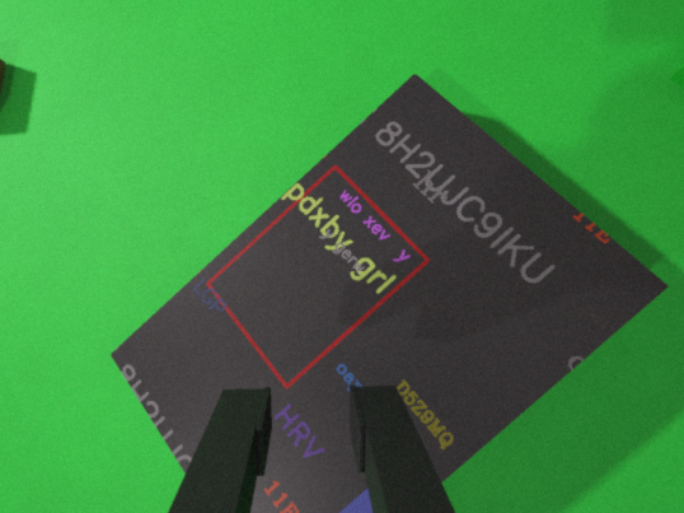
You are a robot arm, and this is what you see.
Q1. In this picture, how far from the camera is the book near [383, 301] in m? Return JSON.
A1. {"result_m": 0.149}

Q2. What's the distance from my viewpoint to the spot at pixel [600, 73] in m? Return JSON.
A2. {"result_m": 0.175}

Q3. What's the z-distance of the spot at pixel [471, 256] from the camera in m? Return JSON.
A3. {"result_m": 0.147}

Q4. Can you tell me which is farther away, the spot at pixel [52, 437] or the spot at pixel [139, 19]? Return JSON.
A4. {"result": "spot at pixel [139, 19]"}

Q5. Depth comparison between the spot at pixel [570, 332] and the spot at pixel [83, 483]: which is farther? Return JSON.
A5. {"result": "spot at pixel [83, 483]"}

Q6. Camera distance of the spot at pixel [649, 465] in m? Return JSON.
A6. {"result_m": 0.143}

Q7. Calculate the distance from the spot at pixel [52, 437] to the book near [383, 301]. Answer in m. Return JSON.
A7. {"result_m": 0.184}

